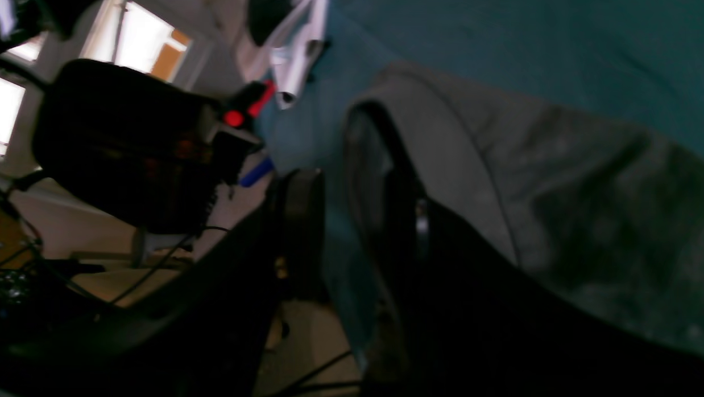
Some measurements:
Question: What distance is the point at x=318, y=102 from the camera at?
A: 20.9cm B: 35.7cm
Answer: B

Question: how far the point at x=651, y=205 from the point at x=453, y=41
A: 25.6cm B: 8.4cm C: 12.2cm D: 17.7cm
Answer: D

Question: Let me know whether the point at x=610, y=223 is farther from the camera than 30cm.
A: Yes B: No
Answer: B

